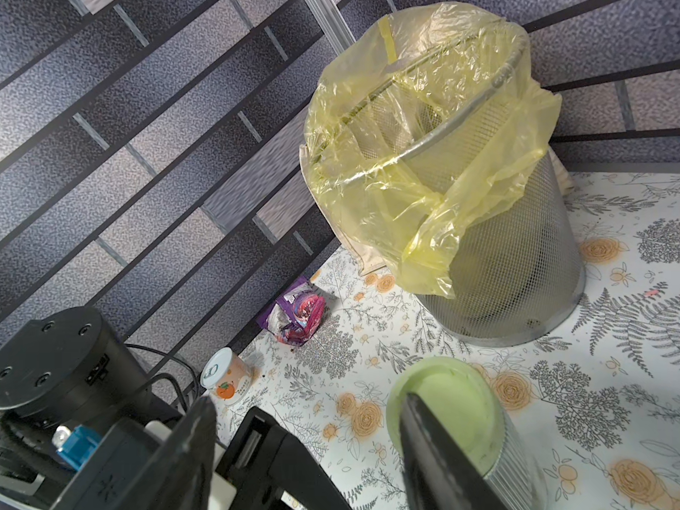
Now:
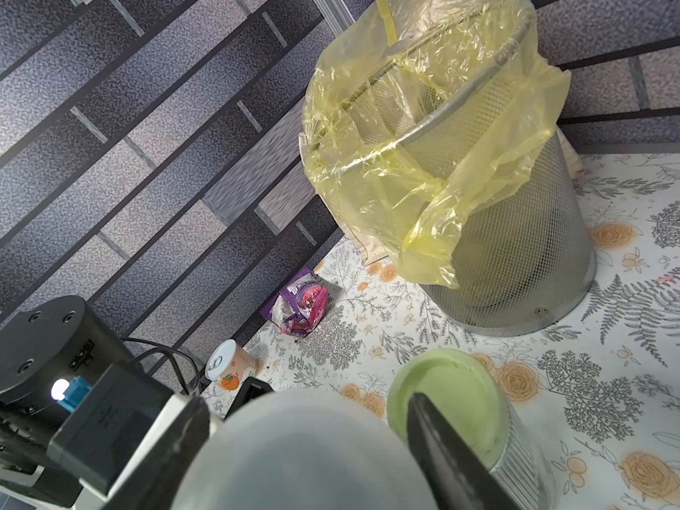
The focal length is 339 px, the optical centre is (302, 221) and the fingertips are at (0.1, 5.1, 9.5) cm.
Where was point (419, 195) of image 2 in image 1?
[419, 209]
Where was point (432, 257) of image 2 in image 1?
[430, 268]
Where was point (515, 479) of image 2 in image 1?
[510, 484]
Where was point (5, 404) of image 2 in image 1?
[21, 417]
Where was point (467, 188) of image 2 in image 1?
[464, 203]
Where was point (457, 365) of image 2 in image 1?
[454, 373]
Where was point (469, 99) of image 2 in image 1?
[467, 119]
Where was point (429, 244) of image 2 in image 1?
[428, 256]
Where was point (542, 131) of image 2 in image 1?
[535, 150]
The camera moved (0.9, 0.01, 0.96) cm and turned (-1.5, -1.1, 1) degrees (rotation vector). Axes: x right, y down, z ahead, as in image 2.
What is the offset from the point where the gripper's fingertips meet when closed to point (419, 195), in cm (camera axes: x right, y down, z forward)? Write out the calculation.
Match in image 1: (419, 209)
Lens distortion: small
With the camera's turn undone = (419, 209) rotated by (1.5, 1.1, -1) degrees = (426, 198)
Parallax in x = 426 − 419 = 7 px, too small to triangulate
Depth by eye ≈ 26.1 cm
Right of the camera ≈ 9.0 cm
Down from the camera ≈ -1.8 cm
Offset = (right, down, depth) − fingertips = (9.0, -1.8, 26.1) − (0.1, 5.1, 9.5) = (8.9, -6.9, 16.6) cm
Between the fingers? no
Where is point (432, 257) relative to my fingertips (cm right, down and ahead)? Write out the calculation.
Match in image 1: (430, 268)
Lens distortion: small
With the camera's turn undone = (430, 268) rotated by (1.5, 1.1, -1) degrees = (438, 257)
Parallax in x = 438 − 432 = 6 px, too small to triangulate
Depth by eye ≈ 28.0 cm
Right of the camera ≈ 10.7 cm
Down from the camera ≈ 2.8 cm
Offset = (right, down, depth) − fingertips = (10.7, 2.8, 28.0) − (0.1, 5.1, 9.5) = (10.6, -2.3, 18.5) cm
Between the fingers? no
